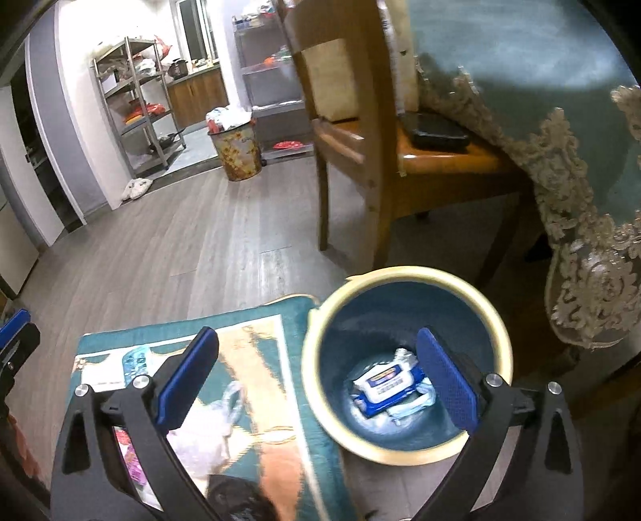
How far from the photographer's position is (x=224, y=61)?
3.067 ft

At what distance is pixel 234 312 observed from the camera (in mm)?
357

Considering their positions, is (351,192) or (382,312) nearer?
(382,312)

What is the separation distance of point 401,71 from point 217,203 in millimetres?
984

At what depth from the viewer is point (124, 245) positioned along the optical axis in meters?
0.981

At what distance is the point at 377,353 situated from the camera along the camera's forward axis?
48.8cm

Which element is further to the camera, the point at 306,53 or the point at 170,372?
the point at 306,53

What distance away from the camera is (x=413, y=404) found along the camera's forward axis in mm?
394

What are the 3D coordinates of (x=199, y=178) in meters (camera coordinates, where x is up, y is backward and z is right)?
(0.529, -1.350, -0.741)

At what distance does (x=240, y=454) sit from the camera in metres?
0.216

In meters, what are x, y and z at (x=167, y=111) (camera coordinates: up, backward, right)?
(1.347, -1.583, -1.342)

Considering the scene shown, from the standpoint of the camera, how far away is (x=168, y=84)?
202.6cm

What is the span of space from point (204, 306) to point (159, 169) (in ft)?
5.620

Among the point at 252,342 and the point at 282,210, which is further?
the point at 282,210

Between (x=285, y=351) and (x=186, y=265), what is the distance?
66.9 cm

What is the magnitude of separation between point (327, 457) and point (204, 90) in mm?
3436

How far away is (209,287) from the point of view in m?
0.720

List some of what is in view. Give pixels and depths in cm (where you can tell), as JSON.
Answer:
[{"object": "teal lace-trimmed tablecloth", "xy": [561, 140]}, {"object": "wood floor", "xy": [180, 249], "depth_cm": 87.7}, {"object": "white-and-blue wipes pack", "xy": [386, 382], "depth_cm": 42.7}]
